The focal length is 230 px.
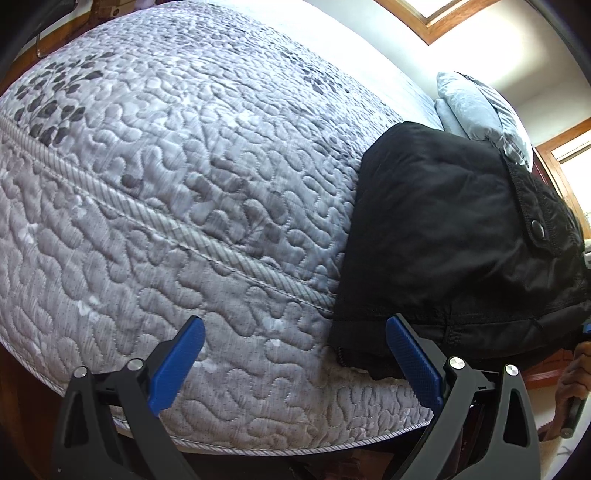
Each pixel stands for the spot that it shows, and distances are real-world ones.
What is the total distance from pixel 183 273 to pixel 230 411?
109mm

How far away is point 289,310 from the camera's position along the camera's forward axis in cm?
18.5

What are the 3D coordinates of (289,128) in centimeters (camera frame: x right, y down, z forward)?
(-0.7, -15.0, 24.7)

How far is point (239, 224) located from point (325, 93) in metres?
0.342

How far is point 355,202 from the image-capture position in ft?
0.857

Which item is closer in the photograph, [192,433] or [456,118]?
[192,433]

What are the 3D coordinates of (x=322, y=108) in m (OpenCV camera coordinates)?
(0.044, -0.229, 0.310)

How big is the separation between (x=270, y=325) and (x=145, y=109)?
0.773 ft

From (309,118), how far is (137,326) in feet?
1.017

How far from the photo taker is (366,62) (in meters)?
0.667

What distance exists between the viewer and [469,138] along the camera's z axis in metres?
0.789

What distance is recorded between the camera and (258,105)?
23.6 cm

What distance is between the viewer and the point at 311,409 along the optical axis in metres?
0.162

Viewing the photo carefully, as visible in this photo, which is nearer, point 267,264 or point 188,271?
point 188,271

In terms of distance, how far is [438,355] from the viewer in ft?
0.241

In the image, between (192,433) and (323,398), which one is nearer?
(192,433)

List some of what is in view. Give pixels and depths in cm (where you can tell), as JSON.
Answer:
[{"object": "black pants", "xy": [443, 229]}, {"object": "metal snap", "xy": [536, 224]}, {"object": "mattress", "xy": [166, 184], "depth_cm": 15.3}]

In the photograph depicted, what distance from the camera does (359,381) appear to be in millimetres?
196
